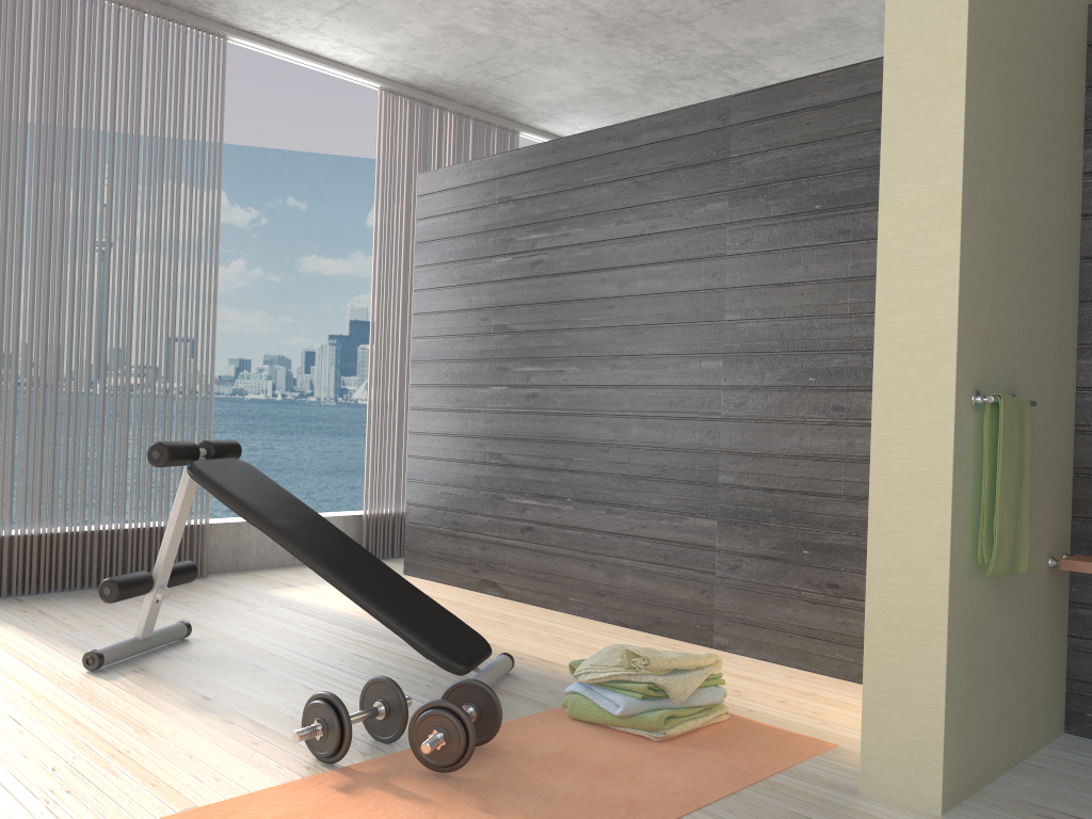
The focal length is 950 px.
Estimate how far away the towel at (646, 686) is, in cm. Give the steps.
Edges: (573, 675), (723, 686)
Real size ≈ 45.3 cm
Size in the image = √((723 − 573)² + (686 − 675)²) = 150 px
Depth = focal length × real size / size in the image = 950 × 45.3 / 150 = 286.9 cm
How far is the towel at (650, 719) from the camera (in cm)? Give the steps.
Edges: (563, 698), (715, 711)
Real size ≈ 44.8 cm
Size in the image = √((715 − 563)² + (711 − 698)²) = 153 px
Depth = focal length × real size / size in the image = 950 × 44.8 / 153 = 278.2 cm
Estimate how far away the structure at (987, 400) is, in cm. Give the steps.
Edges: (972, 403), (1036, 401)
Real size ≈ 15.6 cm
Size in the image = √((1036 − 972)² + (403 − 401)²) = 64 px
Depth = focal length × real size / size in the image = 950 × 15.6 / 64 = 231.6 cm
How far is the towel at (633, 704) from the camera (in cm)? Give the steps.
Edges: (564, 693), (725, 697)
Real size ≈ 47.5 cm
Size in the image = √((725 − 564)² + (697 − 693)²) = 161 px
Depth = focal length × real size / size in the image = 950 × 47.5 / 161 = 280.3 cm
